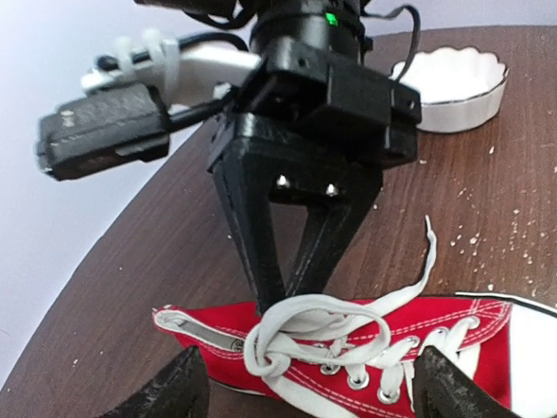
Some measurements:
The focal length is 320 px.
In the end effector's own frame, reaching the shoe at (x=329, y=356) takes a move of 0.009 m right, 0.034 m down and 0.030 m forward.
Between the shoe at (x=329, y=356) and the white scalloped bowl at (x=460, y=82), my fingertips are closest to the shoe.
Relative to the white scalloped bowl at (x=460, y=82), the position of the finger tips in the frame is lower.
